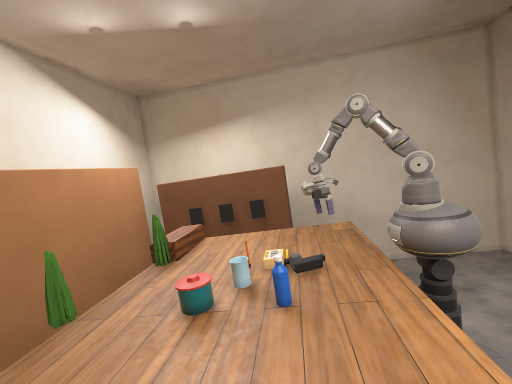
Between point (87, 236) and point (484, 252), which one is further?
point (484, 252)

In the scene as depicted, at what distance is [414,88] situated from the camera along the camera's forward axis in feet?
9.012

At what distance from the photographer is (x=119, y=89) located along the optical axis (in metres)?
2.854

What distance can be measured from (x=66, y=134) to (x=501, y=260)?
417.8 centimetres

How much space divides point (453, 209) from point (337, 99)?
215.0 cm

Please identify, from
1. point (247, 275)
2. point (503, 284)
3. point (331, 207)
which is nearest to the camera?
point (247, 275)

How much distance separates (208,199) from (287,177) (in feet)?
3.384

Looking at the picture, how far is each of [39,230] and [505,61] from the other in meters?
4.049

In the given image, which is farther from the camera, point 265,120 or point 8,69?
point 265,120

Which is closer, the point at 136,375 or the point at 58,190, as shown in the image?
the point at 136,375

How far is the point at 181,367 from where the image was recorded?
25.66 inches

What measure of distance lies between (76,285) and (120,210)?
27.66 inches

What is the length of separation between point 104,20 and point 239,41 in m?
1.011

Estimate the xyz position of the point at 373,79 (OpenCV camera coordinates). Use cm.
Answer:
(127.5, -122.1, 279.4)

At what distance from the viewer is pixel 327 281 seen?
0.993 m

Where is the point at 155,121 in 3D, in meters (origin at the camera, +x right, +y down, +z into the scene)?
(-1.246, -0.874, 3.193)

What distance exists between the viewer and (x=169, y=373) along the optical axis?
2.091ft

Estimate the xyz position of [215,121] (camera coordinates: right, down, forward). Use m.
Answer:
(-0.486, -0.845, 3.087)

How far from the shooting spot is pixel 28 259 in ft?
4.765

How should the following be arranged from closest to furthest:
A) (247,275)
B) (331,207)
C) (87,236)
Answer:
(247,275)
(331,207)
(87,236)

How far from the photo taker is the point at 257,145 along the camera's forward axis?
3.046 metres

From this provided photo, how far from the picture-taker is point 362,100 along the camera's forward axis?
3.708ft

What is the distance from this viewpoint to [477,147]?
272.1 centimetres
